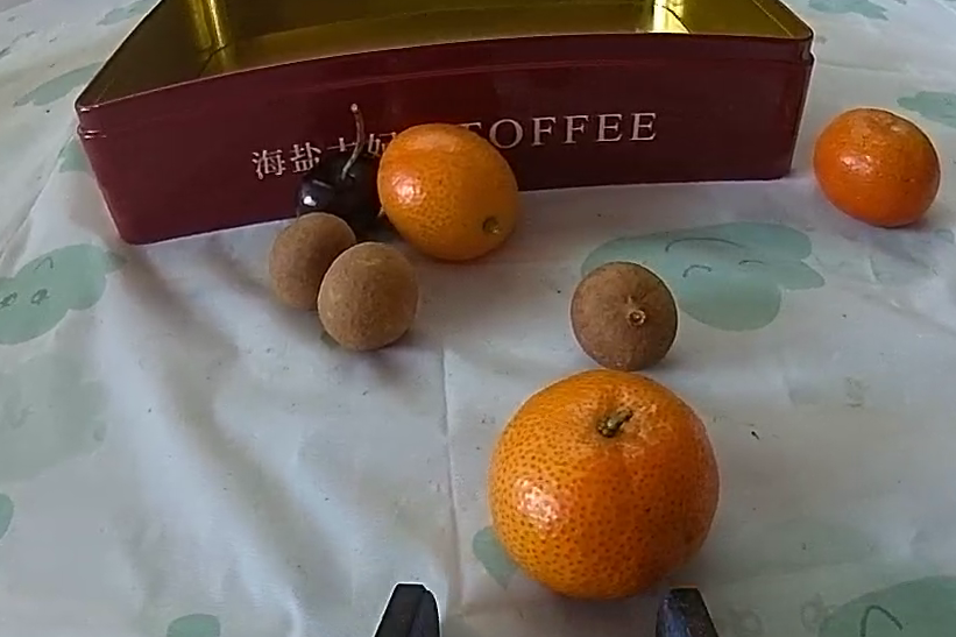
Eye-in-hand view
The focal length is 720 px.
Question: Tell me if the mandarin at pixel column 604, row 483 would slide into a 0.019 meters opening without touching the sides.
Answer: no

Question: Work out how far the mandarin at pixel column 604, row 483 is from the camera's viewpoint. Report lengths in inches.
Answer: 4.4

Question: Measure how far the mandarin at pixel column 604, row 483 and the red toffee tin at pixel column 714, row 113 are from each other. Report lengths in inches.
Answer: 5.7

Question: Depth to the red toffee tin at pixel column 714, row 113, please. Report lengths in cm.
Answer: 20.2

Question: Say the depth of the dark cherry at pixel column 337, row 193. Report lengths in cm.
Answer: 18.3

